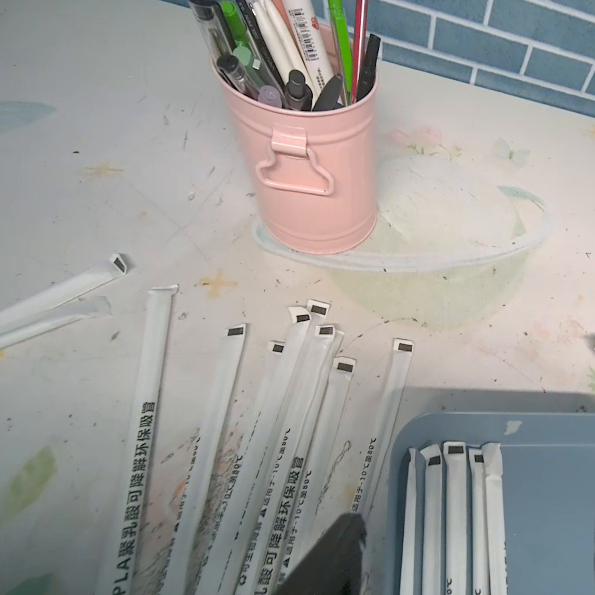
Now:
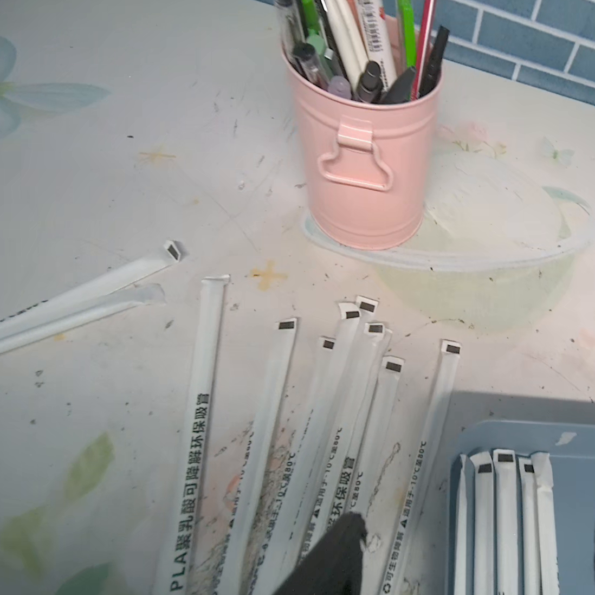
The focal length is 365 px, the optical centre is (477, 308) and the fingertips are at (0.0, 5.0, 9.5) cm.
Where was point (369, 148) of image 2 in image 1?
[305, 154]
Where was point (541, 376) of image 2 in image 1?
[494, 370]
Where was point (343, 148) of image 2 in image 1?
[279, 155]
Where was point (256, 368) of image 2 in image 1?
[204, 375]
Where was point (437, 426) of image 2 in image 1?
[388, 422]
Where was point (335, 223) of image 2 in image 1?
[284, 229]
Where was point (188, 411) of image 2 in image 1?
[133, 420]
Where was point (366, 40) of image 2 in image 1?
[301, 49]
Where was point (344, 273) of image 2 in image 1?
[296, 278]
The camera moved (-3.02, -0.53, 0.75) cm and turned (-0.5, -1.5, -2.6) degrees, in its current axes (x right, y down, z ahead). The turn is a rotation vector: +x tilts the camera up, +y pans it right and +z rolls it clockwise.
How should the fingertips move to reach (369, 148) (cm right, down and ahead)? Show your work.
Same point in image 1: (305, 154)
Lens distortion: small
Corrected for the turn = (305, 154) rotated by (0.5, 1.5, 2.6) degrees = (323, 145)
Disparity in x = 323 − 369 = -46 px
Pixels from centre = 323 − 477 = -154 px
Depth = (focal length × move right − pixels from centre × move ahead) ÷ disparity = (365 × (-3.02) − (-154) × 0.75) ÷ (-46) = (-1102.3 − (-115.5)) ÷ (-46) = -986.8 ÷ (-46) = 21.5 cm
Right of the camera ≈ -6.3 cm
Down from the camera ≈ -8.8 cm
Offset = (right, down, depth) − fingertips = (-6.3, -8.8, 21.5) − (0.0, 5.0, 9.5) = (-6.3, -13.8, 12.0) cm
Would closing now pinch that exact spot? no
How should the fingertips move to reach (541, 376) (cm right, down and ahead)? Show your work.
Same point in image 1: (494, 370)
Lens distortion: small
Corrected for the turn = (494, 370) rotated by (0.5, 1.5, 2.6) degrees = (501, 368)
Disparity in x = 501 − 541 = -40 px
Pixels from centre = 501 − 477 = 24 px
Depth = (focal length × move right − pixels from centre × move ahead) ÷ disparity = (365 × (-3.02) − 24 × 0.75) ÷ (-40) = (-1102.3 − 18) ÷ (-40) = -1120.3 ÷ (-40) = 28.0 cm
Right of the camera ≈ 4.9 cm
Down from the camera ≈ 4.9 cm
Offset = (right, down, depth) − fingertips = (4.9, 4.9, 28.0) − (0.0, 5.0, 9.5) = (4.9, -0.1, 18.5) cm
Would closing now pinch that exact spot? no
